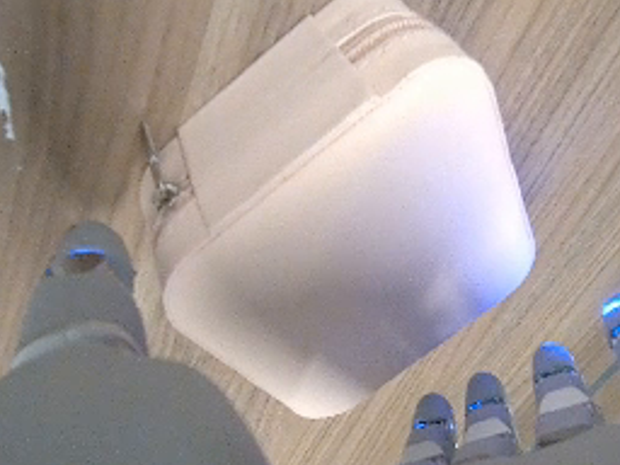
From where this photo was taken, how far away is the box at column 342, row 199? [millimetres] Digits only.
139
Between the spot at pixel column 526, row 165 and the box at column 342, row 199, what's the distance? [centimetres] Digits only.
12.9
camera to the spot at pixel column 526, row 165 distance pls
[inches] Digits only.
9.2
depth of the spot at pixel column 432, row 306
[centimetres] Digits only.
16.5
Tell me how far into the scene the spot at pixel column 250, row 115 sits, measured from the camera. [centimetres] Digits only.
15.4
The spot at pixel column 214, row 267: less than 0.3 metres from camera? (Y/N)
Y.
